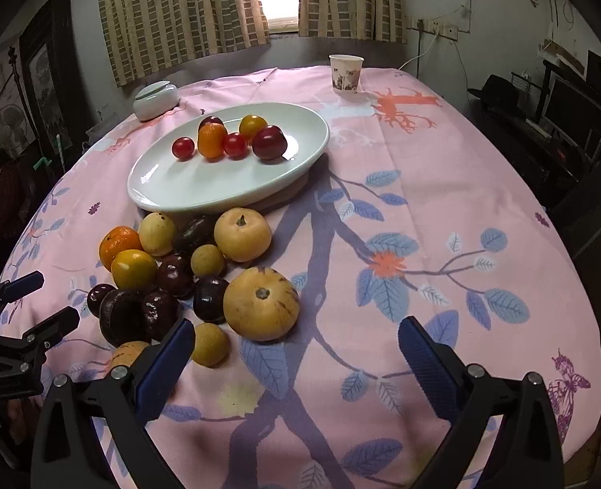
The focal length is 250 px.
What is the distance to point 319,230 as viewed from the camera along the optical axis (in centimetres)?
20.6

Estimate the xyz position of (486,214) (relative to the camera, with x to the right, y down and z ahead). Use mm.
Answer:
(185, -31, 192)

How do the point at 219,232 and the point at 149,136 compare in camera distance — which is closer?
the point at 219,232

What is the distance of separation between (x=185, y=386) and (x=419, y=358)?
13.6cm

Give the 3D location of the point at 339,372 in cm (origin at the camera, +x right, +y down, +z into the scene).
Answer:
(2.4, 7.6, 13.1)

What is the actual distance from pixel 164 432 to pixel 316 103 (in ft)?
1.64

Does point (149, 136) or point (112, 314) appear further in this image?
point (149, 136)

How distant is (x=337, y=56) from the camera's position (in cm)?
41.9

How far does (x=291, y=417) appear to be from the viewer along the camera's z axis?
0.11 m

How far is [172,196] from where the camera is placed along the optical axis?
250 millimetres

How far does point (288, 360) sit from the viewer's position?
0.14 meters

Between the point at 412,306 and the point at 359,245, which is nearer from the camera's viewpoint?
the point at 412,306

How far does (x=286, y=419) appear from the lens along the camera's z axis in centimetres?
11.2

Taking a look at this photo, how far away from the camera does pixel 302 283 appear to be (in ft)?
0.57

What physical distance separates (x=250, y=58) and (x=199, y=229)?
121.1 cm

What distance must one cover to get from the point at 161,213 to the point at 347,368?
0.636 feet

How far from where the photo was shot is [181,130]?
326 mm

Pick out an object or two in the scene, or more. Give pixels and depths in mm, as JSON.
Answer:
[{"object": "paper cup", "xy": [345, 75], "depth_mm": 412}, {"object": "white oval plate", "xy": [221, 201], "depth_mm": 190}, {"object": "pale lidded jar", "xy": [156, 101], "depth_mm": 486}, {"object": "small yellow fruit", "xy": [210, 345], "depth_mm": 131}, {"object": "big yellow fruit", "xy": [261, 305], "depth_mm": 135}]
